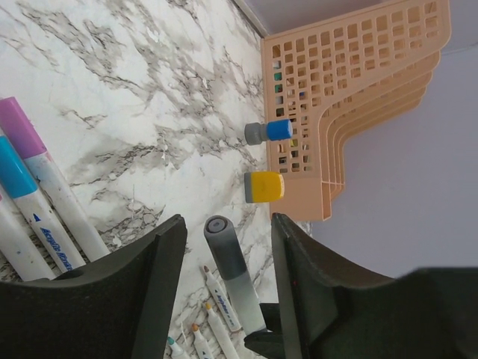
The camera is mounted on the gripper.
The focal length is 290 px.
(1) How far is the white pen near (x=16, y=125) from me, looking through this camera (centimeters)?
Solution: 14.7 centimeters.
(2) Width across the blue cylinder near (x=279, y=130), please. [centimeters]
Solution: 3.4 centimeters.
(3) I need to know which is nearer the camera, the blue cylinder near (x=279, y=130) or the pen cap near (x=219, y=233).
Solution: The pen cap.
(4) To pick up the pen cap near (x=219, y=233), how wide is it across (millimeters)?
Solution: 12 millimeters.
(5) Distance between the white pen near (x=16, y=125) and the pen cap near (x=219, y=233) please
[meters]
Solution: 0.121 meters.
